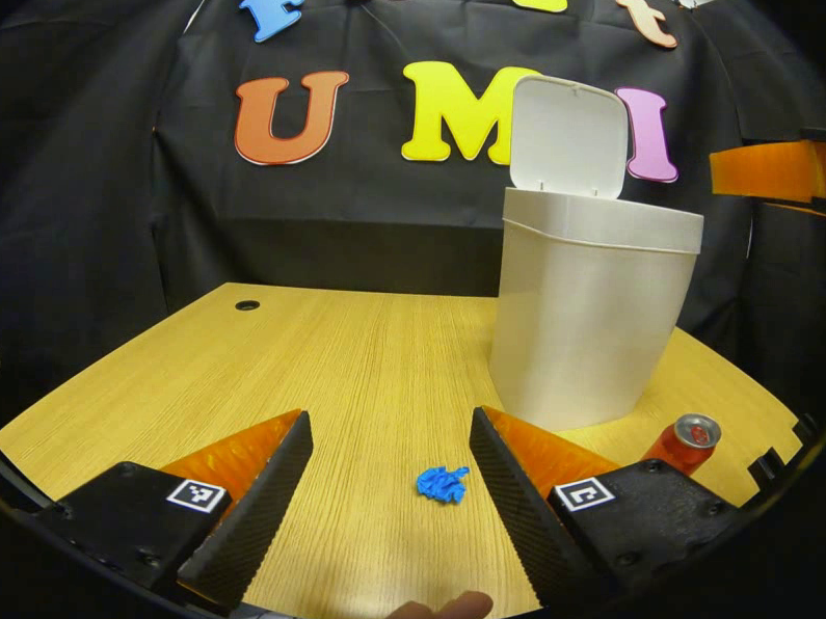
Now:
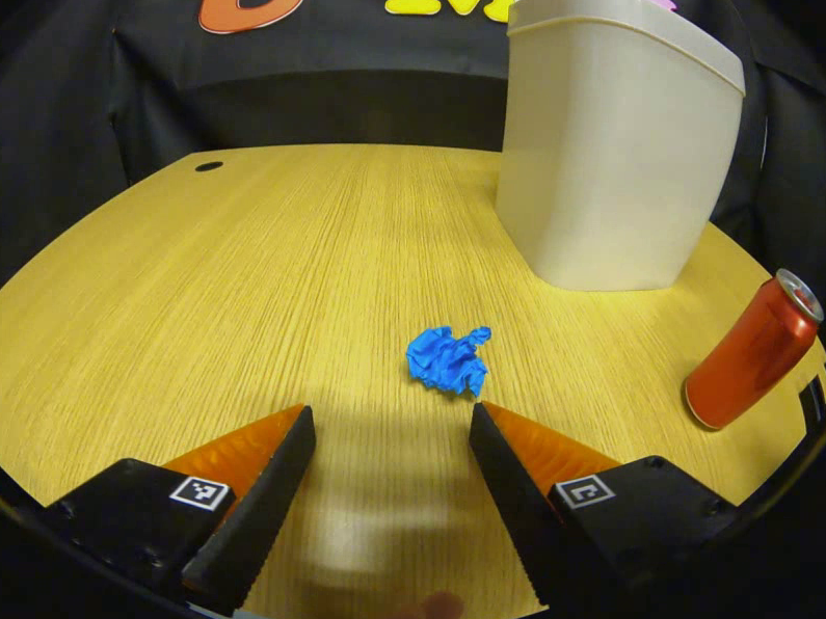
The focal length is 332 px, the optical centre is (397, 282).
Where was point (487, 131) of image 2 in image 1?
[488, 280]
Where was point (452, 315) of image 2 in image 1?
[448, 457]
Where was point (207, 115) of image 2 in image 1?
[242, 247]
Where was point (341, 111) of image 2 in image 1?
[363, 259]
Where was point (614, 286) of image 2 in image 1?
[575, 425]
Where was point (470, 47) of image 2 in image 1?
[474, 198]
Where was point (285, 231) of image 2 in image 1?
[324, 385]
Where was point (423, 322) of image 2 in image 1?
[428, 460]
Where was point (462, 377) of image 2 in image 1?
[450, 493]
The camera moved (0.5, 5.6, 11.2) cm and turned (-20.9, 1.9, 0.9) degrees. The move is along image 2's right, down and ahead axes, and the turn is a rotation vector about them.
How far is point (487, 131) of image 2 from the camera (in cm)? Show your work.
In image 1: (488, 280)
Lens distortion: too large to triangulate
Estimated depth ≈ 56.4 cm
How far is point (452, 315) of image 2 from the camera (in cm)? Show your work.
In image 1: (448, 457)
Lens distortion: too large to triangulate
Estimated depth ≈ 22.0 cm
